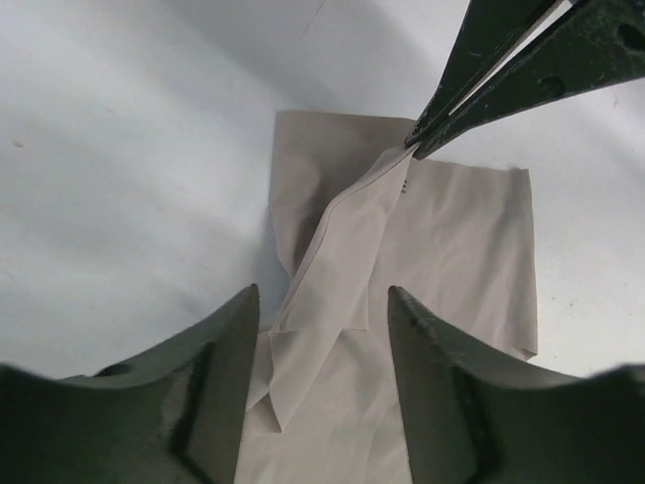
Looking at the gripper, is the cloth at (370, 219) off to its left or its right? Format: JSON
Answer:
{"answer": "right"}
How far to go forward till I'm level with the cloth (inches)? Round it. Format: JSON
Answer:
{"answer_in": 2}
